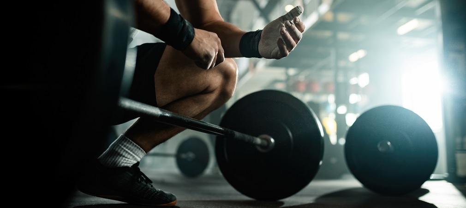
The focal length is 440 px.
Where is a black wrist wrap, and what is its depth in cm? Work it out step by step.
Position in the image: (177, 32)
Edges: (170, 8), (183, 49)
Span in the image = sqrt((183 - 170)^2 + (49 - 8)^2) = 43 px
True span: about 10.6 cm
Distance from the camera = focal length * true span / span in the image = 440 * 10.6 / 43 = 108.5 cm
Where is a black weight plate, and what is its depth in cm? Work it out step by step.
Position in the image: (285, 152)
Edges: (254, 198), (287, 93)
Span in the image = sqrt((287 - 254)^2 + (198 - 93)^2) = 110 px
True span: about 42.9 cm
Distance from the camera = focal length * true span / span in the image = 440 * 42.9 / 110 = 171.6 cm
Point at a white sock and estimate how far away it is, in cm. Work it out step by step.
Position in the image: (122, 153)
Edges: (98, 159), (141, 148)
Span in the image = sqrt((141 - 98)^2 + (159 - 148)^2) = 44 px
True span: about 14.2 cm
Distance from the camera = focal length * true span / span in the image = 440 * 14.2 / 44 = 142.0 cm
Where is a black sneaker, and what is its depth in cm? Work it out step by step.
Position in the image: (123, 186)
Edges: (83, 175), (175, 198)
Span in the image = sqrt((175 - 83)^2 + (198 - 175)^2) = 95 px
True span: about 29.9 cm
Distance from the camera = focal length * true span / span in the image = 440 * 29.9 / 95 = 138.5 cm
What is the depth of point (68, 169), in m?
0.819
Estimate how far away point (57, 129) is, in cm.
84.5
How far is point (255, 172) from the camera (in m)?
1.705
